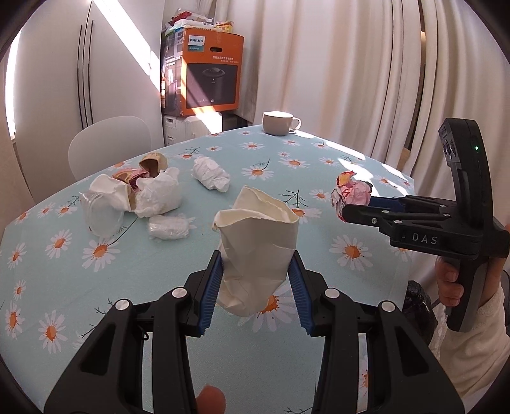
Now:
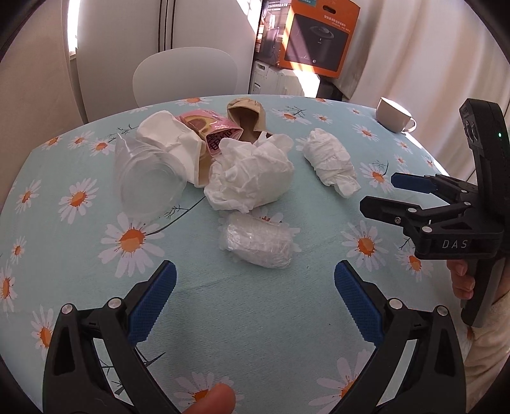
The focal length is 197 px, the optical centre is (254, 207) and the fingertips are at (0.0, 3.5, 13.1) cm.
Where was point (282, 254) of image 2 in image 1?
[181, 229]
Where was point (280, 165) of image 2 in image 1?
[168, 182]
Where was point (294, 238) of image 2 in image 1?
[191, 222]
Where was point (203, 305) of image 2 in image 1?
[145, 269]
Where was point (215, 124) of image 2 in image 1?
[133, 173]
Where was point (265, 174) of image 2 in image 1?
[159, 188]
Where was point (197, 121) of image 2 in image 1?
[122, 175]
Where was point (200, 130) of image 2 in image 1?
[125, 179]
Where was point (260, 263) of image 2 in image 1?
[169, 237]
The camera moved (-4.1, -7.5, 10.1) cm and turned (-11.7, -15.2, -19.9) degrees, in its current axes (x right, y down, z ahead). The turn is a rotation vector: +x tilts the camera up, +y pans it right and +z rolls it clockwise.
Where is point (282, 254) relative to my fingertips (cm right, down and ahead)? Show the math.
Same point in image 1: (181, 229)
Lens distortion: small
Without the rotation = (181, 229) rotated by (11.7, 15.2, 19.9) degrees = (239, 173)
Disparity in y = 173 - 254 = -81 px
Pixels from centre = 173 - 207 = -34 px
Depth = (focal length * move down - pixels from centre * move ahead) / disparity = (197 * (-7.5) - (-34) * 10.1) / (-81) = (-1477.5 - (-343.4)) / (-81) = -1134.1 / (-81) = 14.0 cm
Right of the camera ~ 2.1 cm
Down from the camera ~ 3.5 cm
Offset = (right, down, depth) - fingertips = (2.1, 3.5, 14.0) - (0.0, 3.5, 13.1) = (2.1, 0.0, 0.9) cm
Between the fingers? maybe
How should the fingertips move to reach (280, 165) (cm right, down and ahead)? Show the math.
Same point in image 1: (168, 182)
Lens distortion: too large to triangulate
Estimated depth ~ 13.9 cm
Right of the camera = (x - centre x) * depth / focal length = (280 - 254) * 13.9 / 197 = 1.8 cm
Down from the camera = (y - centre y) * depth / focal length = (165 - 207) * 13.9 / 197 = -3.0 cm
Offset = (right, down, depth) - fingertips = (1.8, -3.0, 13.9) - (0.0, 3.5, 13.1) = (1.8, -6.5, 0.8) cm
Between the fingers? no
